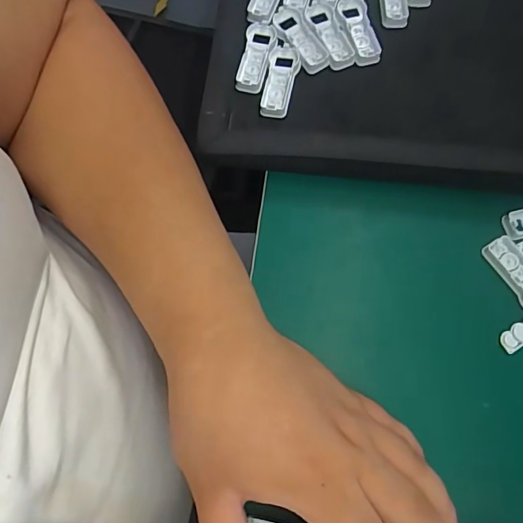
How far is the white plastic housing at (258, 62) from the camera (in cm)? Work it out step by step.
Edges: (263, 23), (247, 93)
Physical size ~ 5.2 cm
Apparent size = sqrt((263 - 247)**2 + (93 - 23)**2) = 72 px
Focal length ~ 470 px
Depth = focal length * physical size / apparent size = 470 * 5.2 / 72 = 33.9 cm
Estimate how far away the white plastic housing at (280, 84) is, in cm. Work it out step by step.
Edges: (287, 43), (273, 118)
Physical size ~ 5.5 cm
Apparent size = sqrt((287 - 273)**2 + (118 - 43)**2) = 76 px
Depth = focal length * physical size / apparent size = 470 * 5.5 / 76 = 34.0 cm
